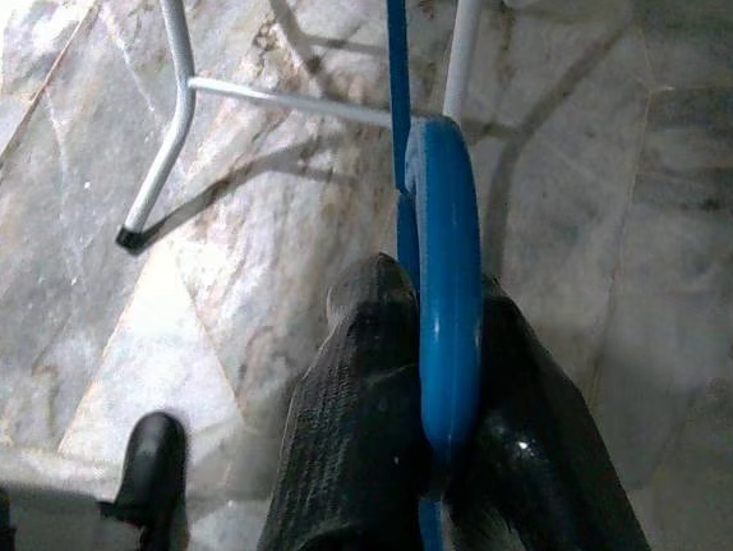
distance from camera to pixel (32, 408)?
26.8 inches
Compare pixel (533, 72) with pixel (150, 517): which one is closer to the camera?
Pixel (150, 517)
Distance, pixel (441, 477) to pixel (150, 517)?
25.8 inches
